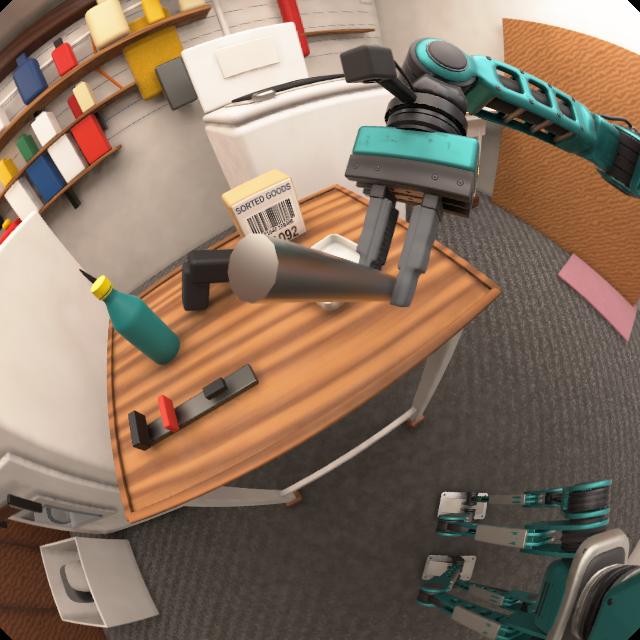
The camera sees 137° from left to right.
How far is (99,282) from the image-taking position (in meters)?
0.29

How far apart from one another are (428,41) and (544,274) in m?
1.85

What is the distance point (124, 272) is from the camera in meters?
2.00

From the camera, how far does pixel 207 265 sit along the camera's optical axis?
1.357ft

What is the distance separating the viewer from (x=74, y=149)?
0.99 m

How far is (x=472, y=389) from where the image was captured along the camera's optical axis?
1073 millimetres

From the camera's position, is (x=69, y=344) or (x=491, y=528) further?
(x=69, y=344)

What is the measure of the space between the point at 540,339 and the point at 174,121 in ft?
9.31

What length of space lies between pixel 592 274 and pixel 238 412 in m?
2.29

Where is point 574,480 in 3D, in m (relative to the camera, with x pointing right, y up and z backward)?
(1.163, -0.733, -0.659)

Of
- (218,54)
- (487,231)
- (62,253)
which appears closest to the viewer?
(62,253)

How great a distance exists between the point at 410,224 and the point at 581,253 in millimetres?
2200

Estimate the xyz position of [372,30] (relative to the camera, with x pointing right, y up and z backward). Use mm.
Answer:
(465, 2565, -1329)

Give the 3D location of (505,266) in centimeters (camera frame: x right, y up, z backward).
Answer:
(121.1, 34.9, -143.3)

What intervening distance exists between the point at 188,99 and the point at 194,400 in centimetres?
194.7

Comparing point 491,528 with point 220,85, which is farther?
point 220,85

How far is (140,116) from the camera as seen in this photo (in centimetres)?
125.2

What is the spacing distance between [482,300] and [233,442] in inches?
16.52

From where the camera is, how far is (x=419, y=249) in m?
0.17

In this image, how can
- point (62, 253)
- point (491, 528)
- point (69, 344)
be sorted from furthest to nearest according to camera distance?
point (62, 253), point (69, 344), point (491, 528)

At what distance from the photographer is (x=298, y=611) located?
630 mm

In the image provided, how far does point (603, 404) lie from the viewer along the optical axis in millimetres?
784

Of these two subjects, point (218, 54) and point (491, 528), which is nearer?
point (491, 528)
